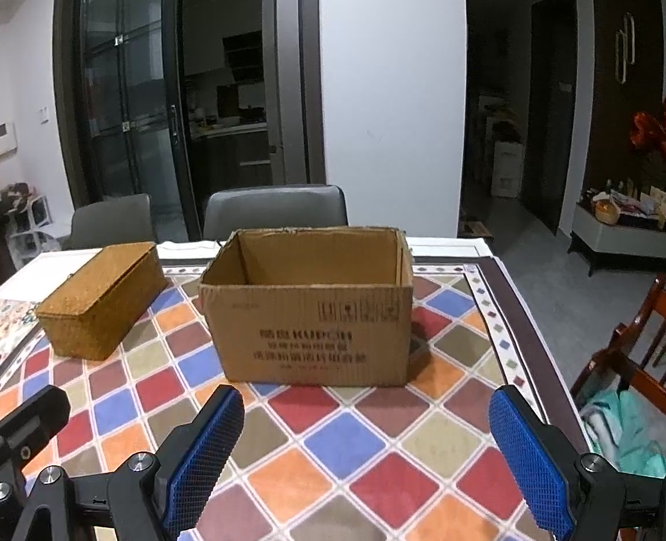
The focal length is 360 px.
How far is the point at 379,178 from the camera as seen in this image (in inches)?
58.29

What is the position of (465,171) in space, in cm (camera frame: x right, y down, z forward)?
(137.9, -105.8, 347.6)

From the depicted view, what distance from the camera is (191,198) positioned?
172.5 cm

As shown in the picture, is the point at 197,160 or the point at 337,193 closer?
the point at 337,193

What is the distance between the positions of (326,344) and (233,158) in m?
3.47

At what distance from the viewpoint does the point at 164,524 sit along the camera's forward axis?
0.183 ft

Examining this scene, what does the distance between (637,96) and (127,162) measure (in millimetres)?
3236

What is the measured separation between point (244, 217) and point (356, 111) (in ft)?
2.53

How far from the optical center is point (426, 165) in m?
1.42

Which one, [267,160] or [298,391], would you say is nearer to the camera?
[298,391]

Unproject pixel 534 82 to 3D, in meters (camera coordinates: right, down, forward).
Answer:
(1.834, -1.811, 2.627)

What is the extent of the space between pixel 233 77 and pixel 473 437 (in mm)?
4004

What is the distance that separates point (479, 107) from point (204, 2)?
319.4cm

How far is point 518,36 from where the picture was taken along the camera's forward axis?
2.71m

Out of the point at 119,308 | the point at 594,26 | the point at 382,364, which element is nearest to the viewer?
the point at 382,364

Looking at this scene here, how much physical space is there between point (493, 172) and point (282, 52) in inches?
101.31

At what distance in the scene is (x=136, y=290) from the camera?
573 millimetres

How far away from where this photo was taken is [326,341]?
379 mm

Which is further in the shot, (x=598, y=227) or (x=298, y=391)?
(x=598, y=227)

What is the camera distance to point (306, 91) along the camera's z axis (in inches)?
52.47

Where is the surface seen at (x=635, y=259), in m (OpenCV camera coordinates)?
(2.146, -0.112, 1.875)

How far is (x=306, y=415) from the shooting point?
38.5 cm

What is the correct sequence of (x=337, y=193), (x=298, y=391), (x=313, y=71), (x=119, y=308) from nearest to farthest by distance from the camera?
1. (x=298, y=391)
2. (x=119, y=308)
3. (x=337, y=193)
4. (x=313, y=71)
